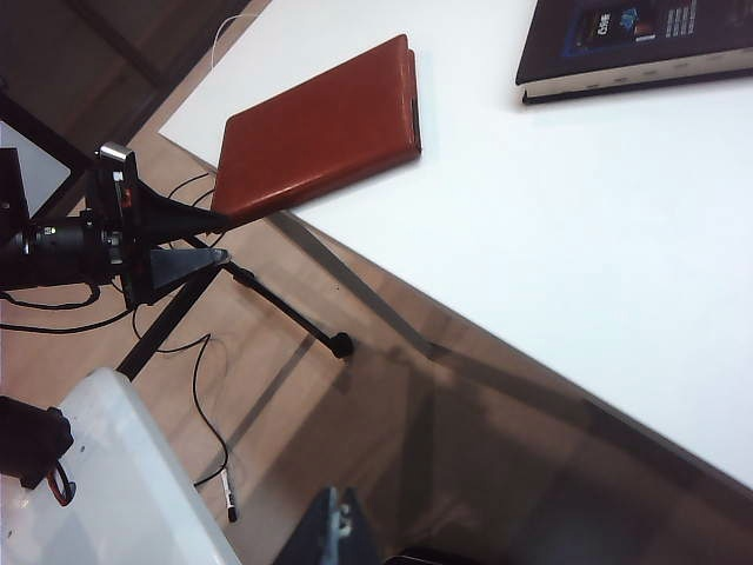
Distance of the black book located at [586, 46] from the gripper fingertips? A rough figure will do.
386 millimetres
